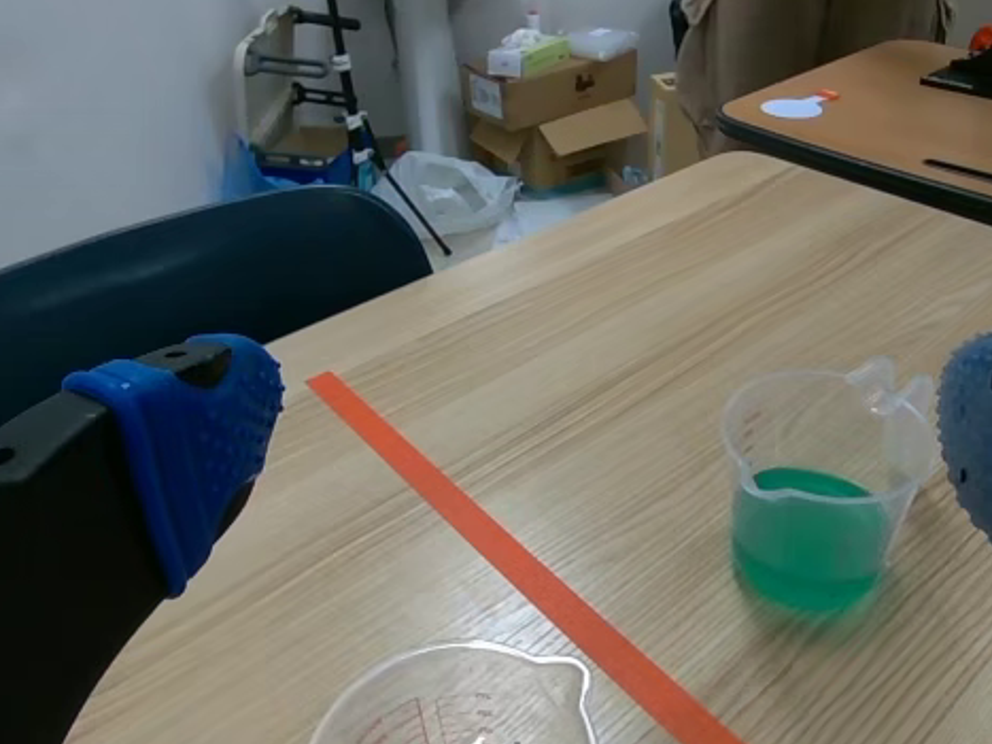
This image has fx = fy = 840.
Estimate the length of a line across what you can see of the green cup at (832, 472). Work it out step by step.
Physical span ≈ 11.4 cm
Endpoints: (825, 370), (843, 610)
Apparent span = sqrt((843 - 825)^2 + (610 - 370)^2) = 241 px
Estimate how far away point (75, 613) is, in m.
0.081
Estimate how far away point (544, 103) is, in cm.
259.1
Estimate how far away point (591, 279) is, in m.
0.677
